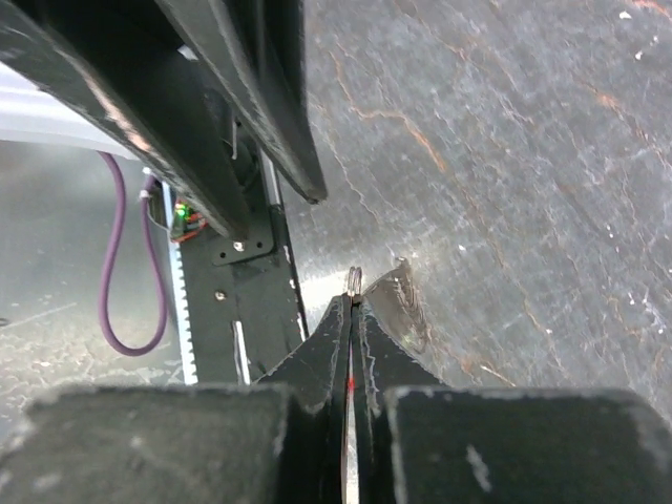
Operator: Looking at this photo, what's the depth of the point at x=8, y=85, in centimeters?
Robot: 31.5
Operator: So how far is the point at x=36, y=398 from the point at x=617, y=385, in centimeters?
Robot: 55.9
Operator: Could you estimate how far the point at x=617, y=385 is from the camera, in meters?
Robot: 0.365
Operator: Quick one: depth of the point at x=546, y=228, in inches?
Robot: 16.0
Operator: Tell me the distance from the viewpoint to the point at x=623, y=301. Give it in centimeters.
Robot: 37.8
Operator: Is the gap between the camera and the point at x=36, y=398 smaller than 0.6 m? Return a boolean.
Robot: True
